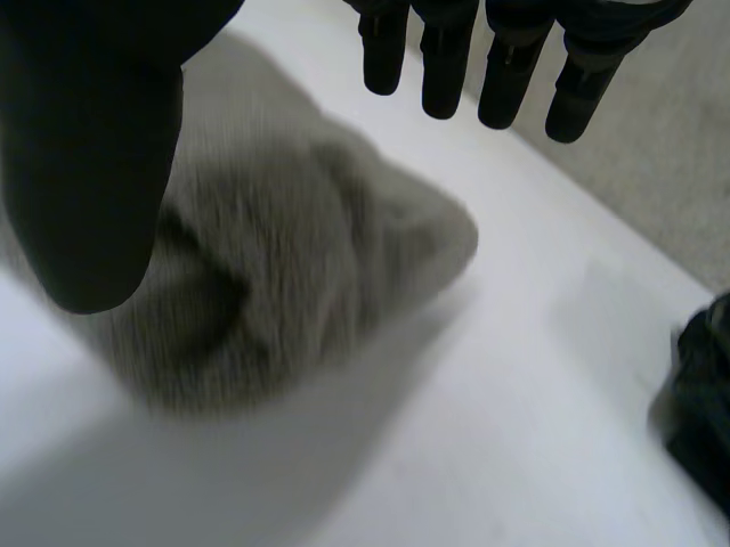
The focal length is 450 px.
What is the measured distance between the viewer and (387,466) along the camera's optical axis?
0.533 ft

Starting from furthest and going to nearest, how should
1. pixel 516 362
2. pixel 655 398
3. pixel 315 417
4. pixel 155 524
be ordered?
pixel 655 398 → pixel 516 362 → pixel 315 417 → pixel 155 524

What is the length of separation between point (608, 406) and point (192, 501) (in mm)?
237

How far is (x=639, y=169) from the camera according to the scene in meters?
0.597

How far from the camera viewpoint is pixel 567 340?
0.292 m

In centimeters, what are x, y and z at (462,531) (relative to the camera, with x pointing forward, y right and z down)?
(15.9, 3.6, 9.3)

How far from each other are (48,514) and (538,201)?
47.2 cm

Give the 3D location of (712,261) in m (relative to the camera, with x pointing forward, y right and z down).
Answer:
(0.583, 0.460, -0.011)

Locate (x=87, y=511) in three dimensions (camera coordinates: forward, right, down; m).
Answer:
(0.111, -0.069, 0.060)

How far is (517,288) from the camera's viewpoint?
307 millimetres

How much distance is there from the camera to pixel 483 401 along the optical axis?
0.694ft

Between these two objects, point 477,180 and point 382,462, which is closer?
point 382,462

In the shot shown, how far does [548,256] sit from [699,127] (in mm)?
357

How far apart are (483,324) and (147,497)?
19.0cm

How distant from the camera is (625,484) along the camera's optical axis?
22.0cm

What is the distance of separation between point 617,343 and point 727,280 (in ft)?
1.267

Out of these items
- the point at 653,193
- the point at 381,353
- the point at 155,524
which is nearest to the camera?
the point at 155,524

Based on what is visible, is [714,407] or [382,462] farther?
[714,407]

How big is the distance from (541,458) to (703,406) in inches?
4.01

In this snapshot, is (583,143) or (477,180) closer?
(477,180)

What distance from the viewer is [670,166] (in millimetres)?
578

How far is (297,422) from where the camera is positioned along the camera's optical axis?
0.516 feet

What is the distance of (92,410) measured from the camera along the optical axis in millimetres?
131
